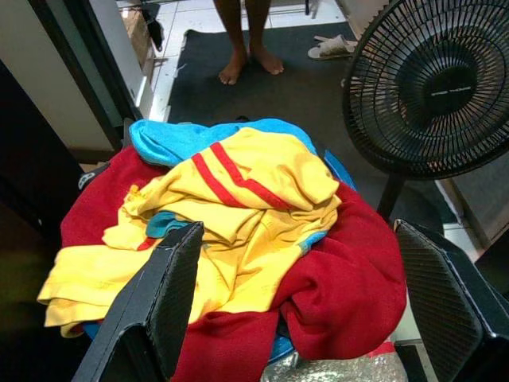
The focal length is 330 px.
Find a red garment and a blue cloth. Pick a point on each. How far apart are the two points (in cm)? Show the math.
Red garment: at (92, 214), depth ≈ 33.9 cm
Blue cloth: at (163, 143), depth ≈ 35.6 cm
Offset in the image plane ≈ 10.3 cm
Depth offset = 35.6 - 33.9 = 1.7 cm
Total distance = sqrt(offset in the image plane^2 + depth offset^2) = sqrt(10.3^2 + 1.7^2) = 10.4 cm
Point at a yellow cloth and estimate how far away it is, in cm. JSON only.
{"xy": [250, 248], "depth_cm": 28.9}
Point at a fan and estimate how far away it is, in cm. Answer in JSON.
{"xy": [426, 97], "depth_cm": 52.0}
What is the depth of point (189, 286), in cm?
9.9
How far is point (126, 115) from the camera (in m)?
1.09
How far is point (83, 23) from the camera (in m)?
0.88
